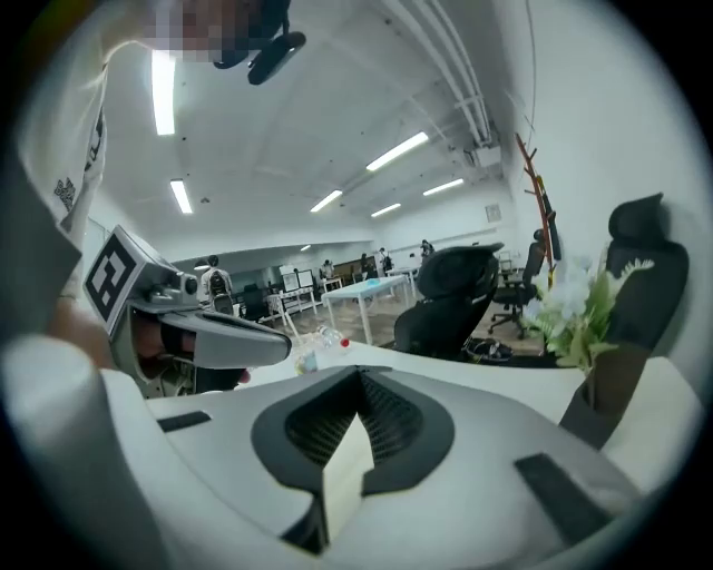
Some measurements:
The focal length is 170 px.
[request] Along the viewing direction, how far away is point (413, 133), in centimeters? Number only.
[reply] 255.4
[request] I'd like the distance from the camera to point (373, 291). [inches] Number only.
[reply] 84.9
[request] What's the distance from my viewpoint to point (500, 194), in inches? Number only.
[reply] 146.8
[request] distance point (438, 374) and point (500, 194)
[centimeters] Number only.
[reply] 581.4
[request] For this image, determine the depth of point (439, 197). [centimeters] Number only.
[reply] 479.8
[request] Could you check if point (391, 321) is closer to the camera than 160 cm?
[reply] No.
